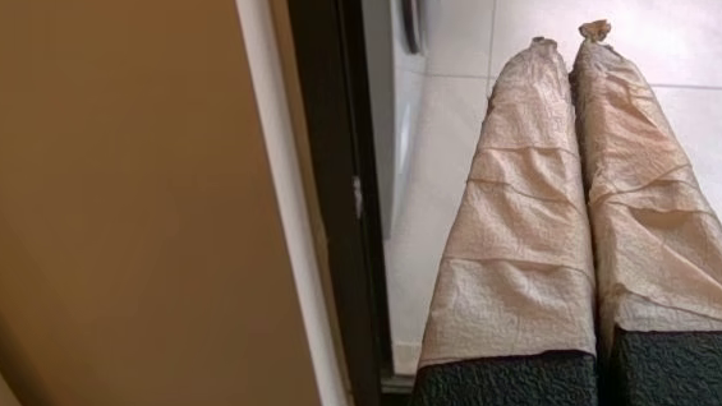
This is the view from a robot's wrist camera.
1. The point at (340, 147) and the point at (257, 125): which one is nearer to the camera? Tell me briefly.
The point at (257, 125), I think.
2. Estimate the distance that separates the point at (257, 125) and the point at (45, 342). Round it. Tell me briefly.
Close to 0.44 m.
3. farther from camera: the point at (45, 342) or the point at (335, 84)? Answer in a sentence.
The point at (45, 342) sits farther back.
4. How long would a straight line from the point at (261, 241) to the point at (340, 147) be? Round it. Answer in a sentence.
The distance is about 0.11 m.
5. How far is the point at (261, 241) beyond the point at (201, 33) as seen from the camera? Round it. Tell me briefly.
Close to 0.15 m.
